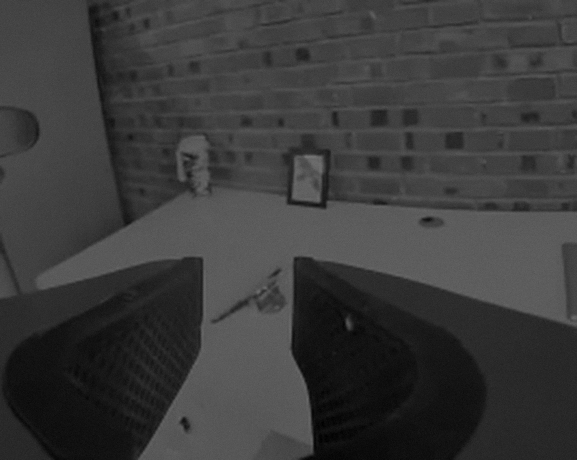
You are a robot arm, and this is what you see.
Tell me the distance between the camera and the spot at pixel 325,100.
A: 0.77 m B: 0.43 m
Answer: A
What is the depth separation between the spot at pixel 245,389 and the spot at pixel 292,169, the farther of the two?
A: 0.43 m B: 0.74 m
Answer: A
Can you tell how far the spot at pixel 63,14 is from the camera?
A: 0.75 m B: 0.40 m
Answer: A
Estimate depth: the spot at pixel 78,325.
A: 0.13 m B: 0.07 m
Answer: B
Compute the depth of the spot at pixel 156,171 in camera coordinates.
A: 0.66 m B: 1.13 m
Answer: B
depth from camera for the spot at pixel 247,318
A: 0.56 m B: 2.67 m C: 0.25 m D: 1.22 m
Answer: A
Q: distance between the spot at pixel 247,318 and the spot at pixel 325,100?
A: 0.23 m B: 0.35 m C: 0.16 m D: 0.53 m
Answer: D
